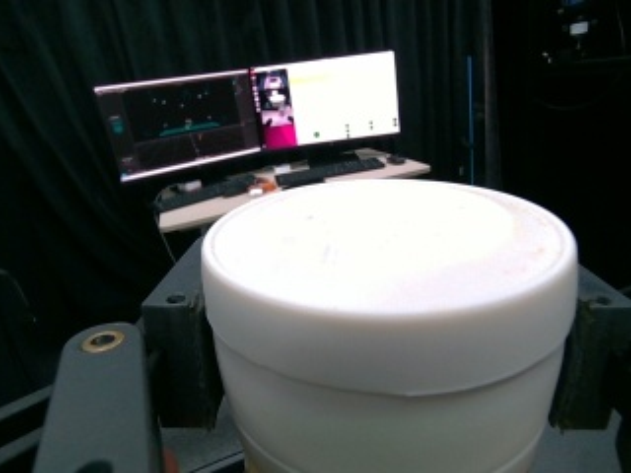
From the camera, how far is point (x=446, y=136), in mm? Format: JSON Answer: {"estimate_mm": 2398}
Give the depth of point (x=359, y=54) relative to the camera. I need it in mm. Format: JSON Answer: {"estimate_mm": 1701}
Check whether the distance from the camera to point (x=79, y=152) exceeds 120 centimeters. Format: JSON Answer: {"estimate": true}
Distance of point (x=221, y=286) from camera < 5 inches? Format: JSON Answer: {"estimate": true}
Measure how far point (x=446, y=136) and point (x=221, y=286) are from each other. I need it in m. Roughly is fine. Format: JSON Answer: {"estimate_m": 2.52}
